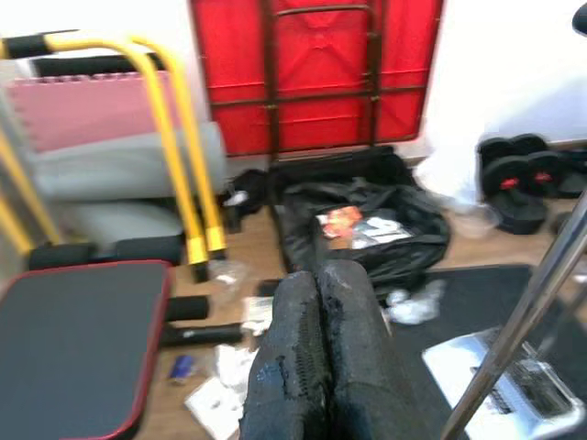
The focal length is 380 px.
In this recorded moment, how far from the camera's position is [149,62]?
0.924 m

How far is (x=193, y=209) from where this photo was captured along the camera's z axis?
120.0cm

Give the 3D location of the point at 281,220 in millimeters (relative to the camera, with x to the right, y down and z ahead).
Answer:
(-55, 1, 1026)

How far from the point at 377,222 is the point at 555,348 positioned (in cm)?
56.7

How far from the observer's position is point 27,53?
0.831 metres

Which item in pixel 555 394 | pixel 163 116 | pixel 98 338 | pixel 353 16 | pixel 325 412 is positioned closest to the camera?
pixel 325 412

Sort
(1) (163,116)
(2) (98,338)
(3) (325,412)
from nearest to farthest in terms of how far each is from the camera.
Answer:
(3) (325,412)
(2) (98,338)
(1) (163,116)

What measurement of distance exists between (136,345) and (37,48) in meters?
0.759

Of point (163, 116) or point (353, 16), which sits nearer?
point (163, 116)

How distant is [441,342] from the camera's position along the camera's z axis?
0.972 m

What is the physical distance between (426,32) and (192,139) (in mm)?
863

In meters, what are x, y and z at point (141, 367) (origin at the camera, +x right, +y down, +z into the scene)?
(-0.198, 0.183, 0.456)

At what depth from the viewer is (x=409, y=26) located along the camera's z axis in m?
1.230

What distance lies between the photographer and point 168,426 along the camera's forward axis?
2.702 ft

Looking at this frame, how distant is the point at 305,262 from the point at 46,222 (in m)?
0.794

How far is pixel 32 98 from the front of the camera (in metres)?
1.150

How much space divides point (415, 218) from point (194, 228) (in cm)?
70.5

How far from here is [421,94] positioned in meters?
1.364

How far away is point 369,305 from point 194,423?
0.906m

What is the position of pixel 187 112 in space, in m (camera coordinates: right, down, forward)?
(-0.322, -0.306, 1.045)

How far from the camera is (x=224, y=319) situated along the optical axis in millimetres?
1042

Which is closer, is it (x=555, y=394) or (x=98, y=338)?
(x=98, y=338)

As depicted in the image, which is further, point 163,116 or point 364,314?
point 163,116
